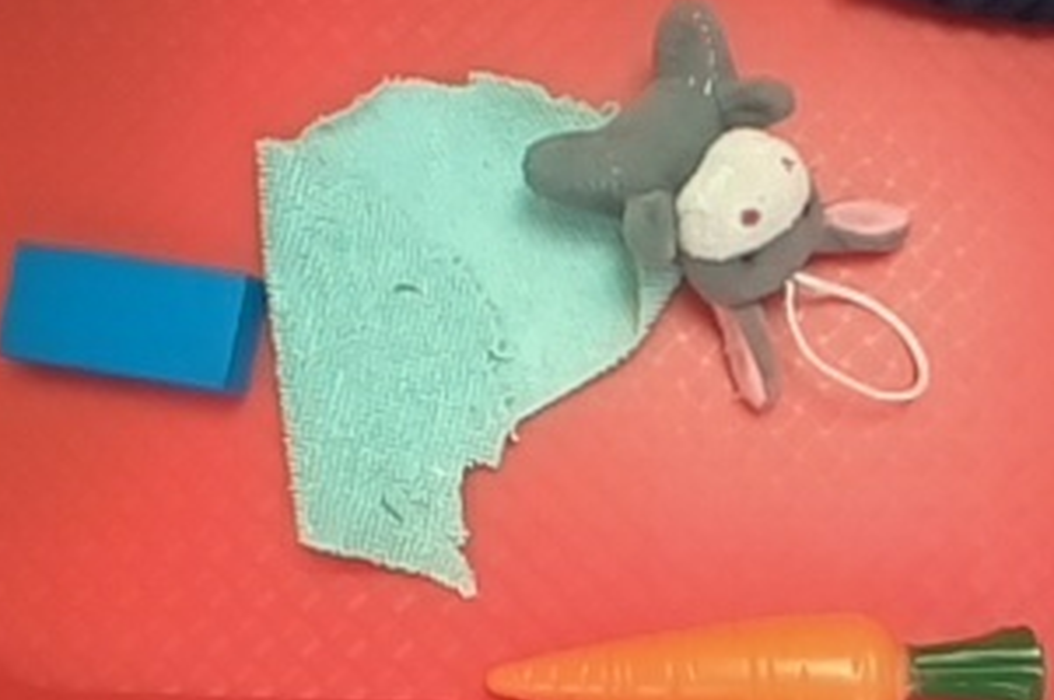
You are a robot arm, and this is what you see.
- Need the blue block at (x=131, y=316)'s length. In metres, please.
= 0.064
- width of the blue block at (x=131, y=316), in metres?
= 0.029
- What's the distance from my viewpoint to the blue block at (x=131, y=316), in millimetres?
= 273
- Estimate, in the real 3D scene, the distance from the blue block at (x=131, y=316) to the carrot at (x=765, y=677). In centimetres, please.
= 17.2
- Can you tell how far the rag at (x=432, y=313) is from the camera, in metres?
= 0.278
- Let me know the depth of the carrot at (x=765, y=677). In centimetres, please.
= 25.5
